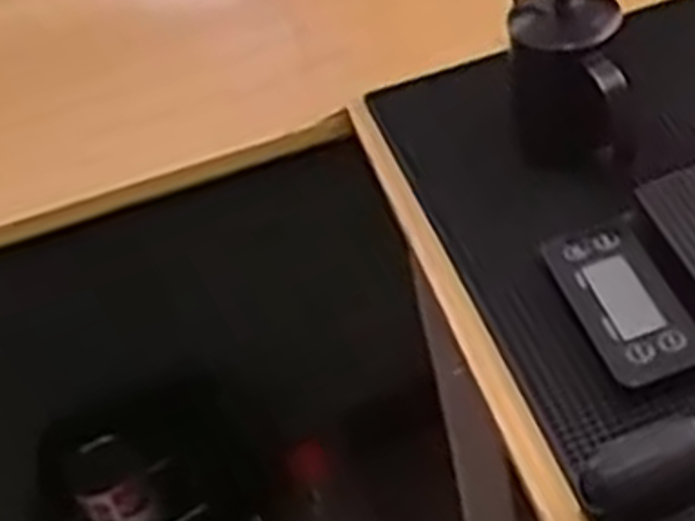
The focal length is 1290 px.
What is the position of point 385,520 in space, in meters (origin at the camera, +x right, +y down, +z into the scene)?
(0.051, 0.321, 1.631)

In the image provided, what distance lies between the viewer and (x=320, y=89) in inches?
36.36

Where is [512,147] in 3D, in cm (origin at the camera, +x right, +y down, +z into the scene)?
(11.5, -7.8, 89.0)

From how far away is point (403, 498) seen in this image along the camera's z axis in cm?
161.4

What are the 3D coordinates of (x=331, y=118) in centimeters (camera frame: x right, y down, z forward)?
(-1.0, -10.1, 93.1)

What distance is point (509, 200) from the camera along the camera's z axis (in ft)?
2.899

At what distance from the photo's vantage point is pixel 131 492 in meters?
1.452

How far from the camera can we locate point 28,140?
109.4cm

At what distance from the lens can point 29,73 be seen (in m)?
1.240

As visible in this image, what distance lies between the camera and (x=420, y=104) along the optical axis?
928 millimetres

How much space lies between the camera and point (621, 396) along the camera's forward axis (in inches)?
26.48

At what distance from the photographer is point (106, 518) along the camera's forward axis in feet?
4.709

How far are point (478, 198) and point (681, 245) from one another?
0.667ft

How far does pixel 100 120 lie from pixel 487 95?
315 mm
